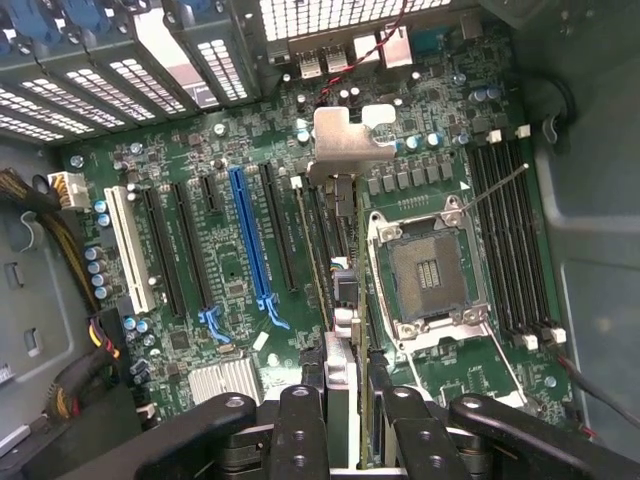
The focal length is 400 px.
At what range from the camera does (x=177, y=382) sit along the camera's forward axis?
10.95 inches

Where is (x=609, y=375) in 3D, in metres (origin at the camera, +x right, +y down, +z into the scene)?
(0.188, 0.085, 0.252)

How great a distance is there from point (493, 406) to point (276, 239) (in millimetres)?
189

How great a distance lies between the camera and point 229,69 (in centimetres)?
20.9

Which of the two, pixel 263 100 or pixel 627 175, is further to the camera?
pixel 263 100

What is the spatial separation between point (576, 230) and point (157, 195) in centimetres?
28.1

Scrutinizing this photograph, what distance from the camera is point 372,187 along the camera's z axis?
27.2cm

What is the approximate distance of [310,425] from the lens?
90mm

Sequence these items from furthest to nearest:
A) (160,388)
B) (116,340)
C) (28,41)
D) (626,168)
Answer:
1. (160,388)
2. (116,340)
3. (626,168)
4. (28,41)

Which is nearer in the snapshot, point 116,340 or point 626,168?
point 626,168

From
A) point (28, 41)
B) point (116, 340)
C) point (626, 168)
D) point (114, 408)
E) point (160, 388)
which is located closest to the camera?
point (28, 41)

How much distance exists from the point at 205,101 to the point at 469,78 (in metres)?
0.182

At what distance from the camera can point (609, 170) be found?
22.0 cm

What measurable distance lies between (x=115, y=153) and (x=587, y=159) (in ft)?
0.997

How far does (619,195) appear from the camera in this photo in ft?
0.711

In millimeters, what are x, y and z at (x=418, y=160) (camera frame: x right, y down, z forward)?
(70, -59, 275)

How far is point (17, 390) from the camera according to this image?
19.9cm

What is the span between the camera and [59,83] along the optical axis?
0.594 ft

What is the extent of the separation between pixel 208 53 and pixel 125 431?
223mm

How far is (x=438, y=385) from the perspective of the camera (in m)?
0.286

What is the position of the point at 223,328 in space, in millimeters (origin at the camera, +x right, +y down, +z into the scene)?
(-67, 59, 277)

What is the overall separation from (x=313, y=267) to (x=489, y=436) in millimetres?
162

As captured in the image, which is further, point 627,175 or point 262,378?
point 262,378
